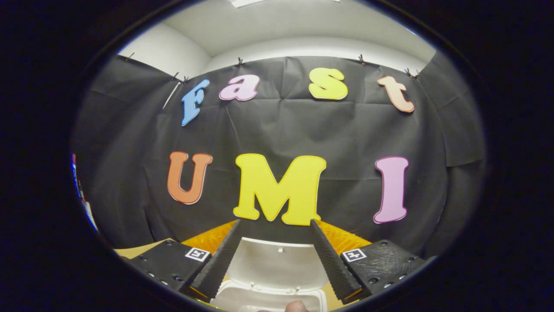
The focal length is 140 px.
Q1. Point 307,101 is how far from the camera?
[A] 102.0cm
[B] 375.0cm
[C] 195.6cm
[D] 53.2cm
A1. D

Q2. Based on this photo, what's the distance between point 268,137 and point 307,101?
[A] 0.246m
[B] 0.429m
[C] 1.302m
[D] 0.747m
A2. A

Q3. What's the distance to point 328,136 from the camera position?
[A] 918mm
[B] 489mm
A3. B

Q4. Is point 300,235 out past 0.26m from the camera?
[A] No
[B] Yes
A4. B

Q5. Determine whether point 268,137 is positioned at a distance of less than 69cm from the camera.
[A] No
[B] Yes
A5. B

